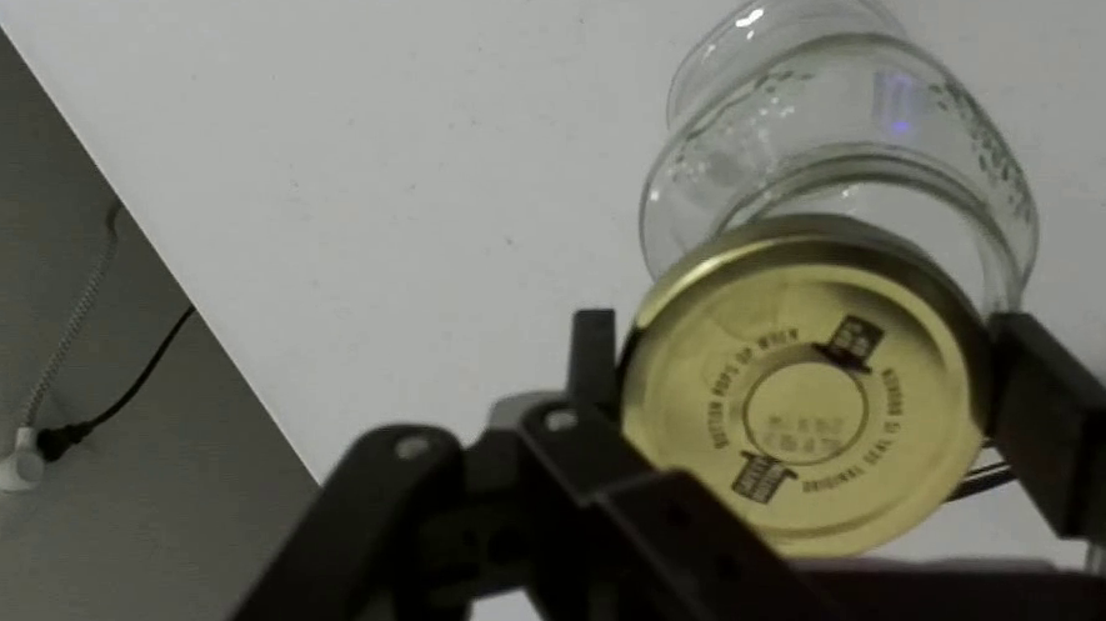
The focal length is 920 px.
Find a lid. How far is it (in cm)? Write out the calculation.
Location: (807, 341)
Opposite edges: (666, 274), (961, 477)
Span in the image = √((961 − 666)² + (477 − 274)²) = 358 px
True span ≈ 6.5 cm
Distance = focal length × true span ÷ span in the image = 920 × 6.5 ÷ 358 = 16.7 cm
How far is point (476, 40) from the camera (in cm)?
33.2
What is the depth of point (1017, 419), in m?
0.153
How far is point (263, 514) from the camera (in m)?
0.917
